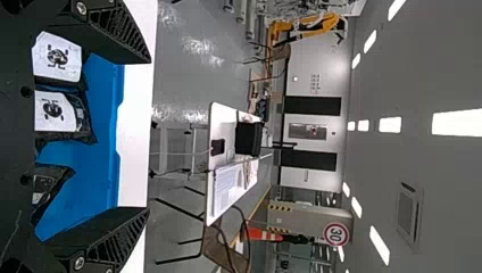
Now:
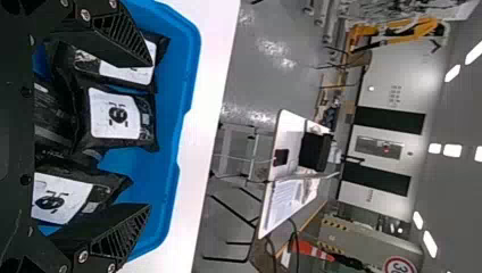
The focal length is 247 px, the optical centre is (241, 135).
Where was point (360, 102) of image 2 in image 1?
[288, 92]
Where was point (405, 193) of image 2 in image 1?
[334, 169]
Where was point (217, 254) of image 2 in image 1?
[170, 256]
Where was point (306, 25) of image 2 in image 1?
[228, 23]
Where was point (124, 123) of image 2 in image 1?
[60, 117]
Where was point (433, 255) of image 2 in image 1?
[360, 215]
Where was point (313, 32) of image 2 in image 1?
[236, 29]
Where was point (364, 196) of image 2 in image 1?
[301, 177]
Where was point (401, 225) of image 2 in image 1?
[334, 197]
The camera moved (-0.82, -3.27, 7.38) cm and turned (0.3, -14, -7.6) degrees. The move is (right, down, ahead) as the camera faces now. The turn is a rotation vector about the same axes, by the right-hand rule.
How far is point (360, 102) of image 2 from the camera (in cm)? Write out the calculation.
Match in image 1: (288, 92)
Lens distortion: small
Corrected for the turn = (288, 92) rotated by (-0.3, 14, 7.6) degrees = (361, 101)
Shift in x = 361 - 360 = 1 px, too small to triangulate
Estimated depth ≈ 877.6 cm
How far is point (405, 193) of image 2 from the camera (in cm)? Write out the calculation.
Match in image 1: (334, 169)
Lens distortion: small
Corrected for the turn = (334, 169) rotated by (-0.3, 14, 7.6) degrees = (405, 193)
Shift in x = 405 - 405 = 0 px, too small to triangulate
Estimated depth ≈ 850.0 cm
